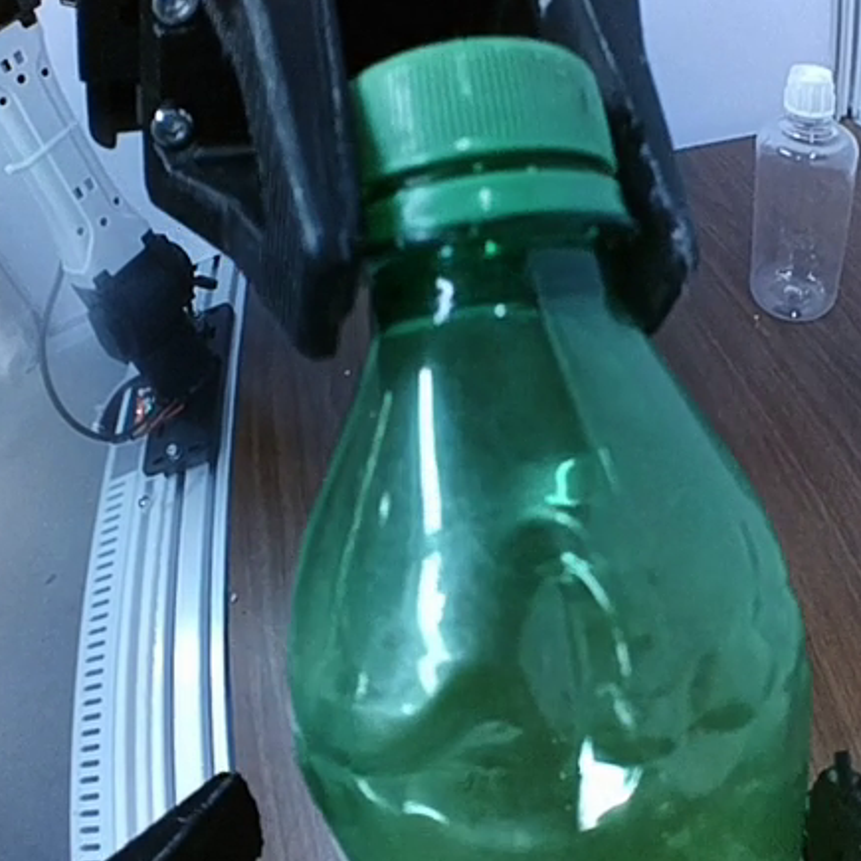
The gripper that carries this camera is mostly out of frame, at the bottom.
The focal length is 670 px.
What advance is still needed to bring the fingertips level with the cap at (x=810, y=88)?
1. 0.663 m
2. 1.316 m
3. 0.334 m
3. 0.334 m
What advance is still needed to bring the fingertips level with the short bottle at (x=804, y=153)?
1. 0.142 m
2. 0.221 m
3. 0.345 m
3. 0.345 m
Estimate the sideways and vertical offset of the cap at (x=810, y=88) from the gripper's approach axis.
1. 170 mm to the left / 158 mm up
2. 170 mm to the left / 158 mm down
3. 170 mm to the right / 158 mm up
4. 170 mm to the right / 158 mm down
3. 170 mm to the right / 158 mm up
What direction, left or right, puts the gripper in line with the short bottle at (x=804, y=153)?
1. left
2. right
2. right
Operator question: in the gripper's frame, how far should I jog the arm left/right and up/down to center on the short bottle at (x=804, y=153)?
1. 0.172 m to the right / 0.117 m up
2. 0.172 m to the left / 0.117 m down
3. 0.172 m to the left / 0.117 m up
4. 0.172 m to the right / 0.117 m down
1. 0.172 m to the right / 0.117 m up
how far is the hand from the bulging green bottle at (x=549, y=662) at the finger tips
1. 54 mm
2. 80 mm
1. 54 mm
